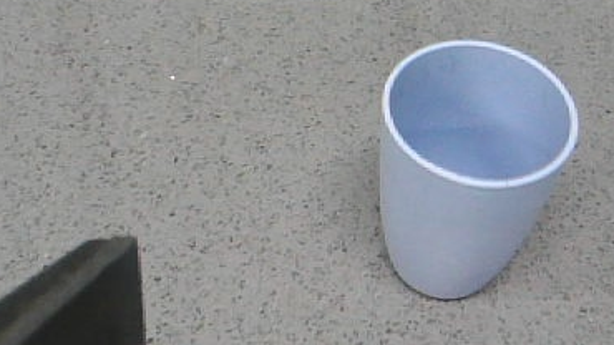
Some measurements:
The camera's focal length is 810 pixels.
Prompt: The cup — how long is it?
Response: 0.110 meters

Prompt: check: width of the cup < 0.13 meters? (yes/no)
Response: Yes

